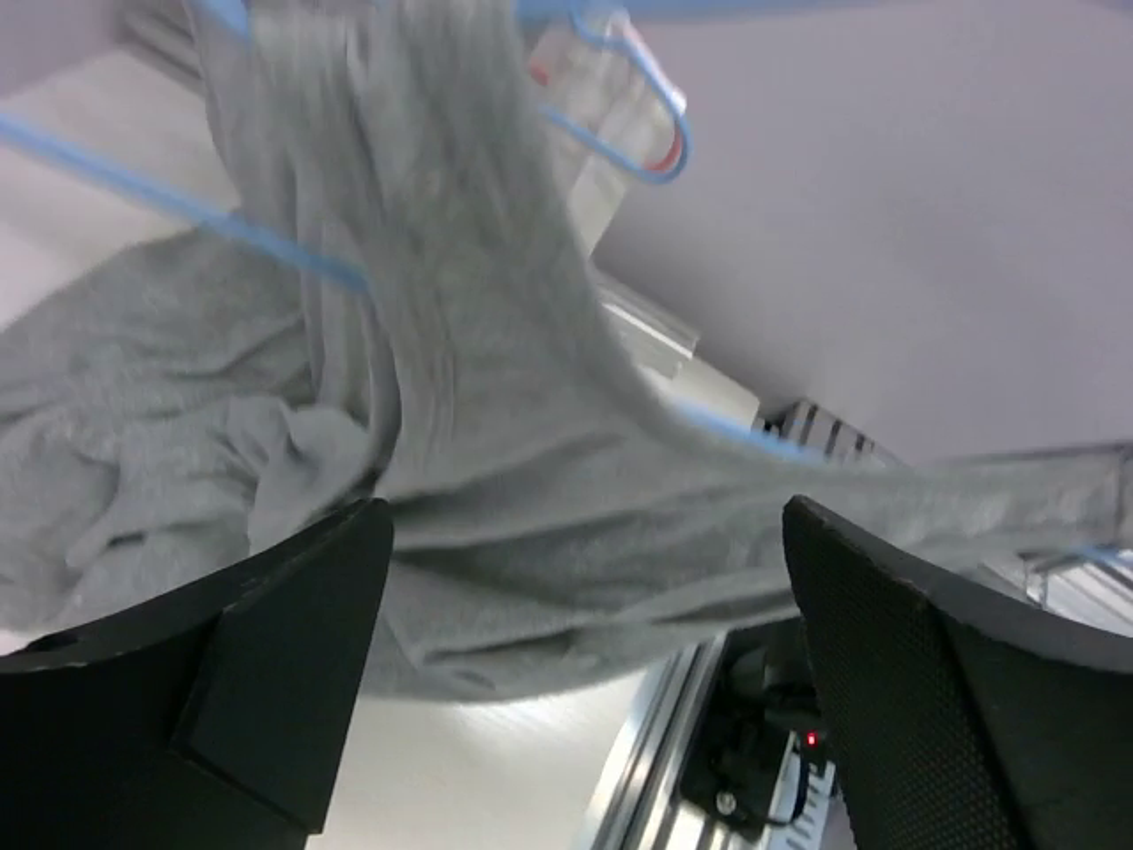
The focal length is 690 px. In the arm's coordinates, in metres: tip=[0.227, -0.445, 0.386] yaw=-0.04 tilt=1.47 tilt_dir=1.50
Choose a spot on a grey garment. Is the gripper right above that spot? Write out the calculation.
Grey garment: pixel (202, 397)
Going straight down, the gripper lands at: (396, 762)
Offset right in the image ≈ -0.176 m
Offset up in the image ≈ 0.227 m
Image right, in the arm's axes = (cos(yaw), sin(yaw)) = (cos(-0.04), sin(-0.04)) = (0.999, -0.040)
Image up, in the arm's axes = (-sin(yaw), cos(yaw)) = (0.040, 0.999)
Move = offset right × image right + offset up × image up = -0.176 × (0.999, -0.040) + 0.227 × (0.040, 0.999) = (-0.167, 0.234) m
Target = tip + move = (0.227, -0.445) + (-0.167, 0.234) = (0.060, -0.211) m
Distance to move = √((-0.167)² + 0.234²) = 0.287 m
Lined up (within 0.02 m)? 0.287 ≥ 0.02, so no
